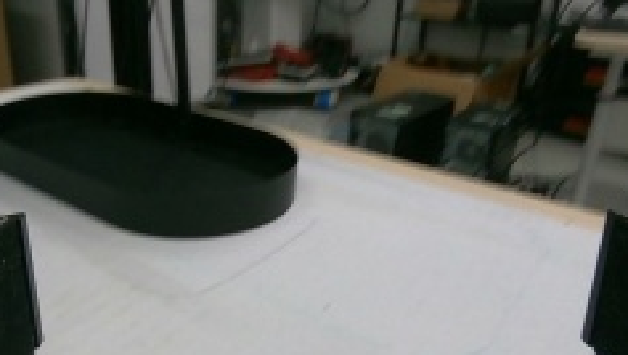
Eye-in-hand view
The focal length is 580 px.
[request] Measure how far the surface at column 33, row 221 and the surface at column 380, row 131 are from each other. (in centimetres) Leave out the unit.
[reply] 142
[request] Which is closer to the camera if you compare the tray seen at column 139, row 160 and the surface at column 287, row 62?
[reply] tray seen at column 139, row 160
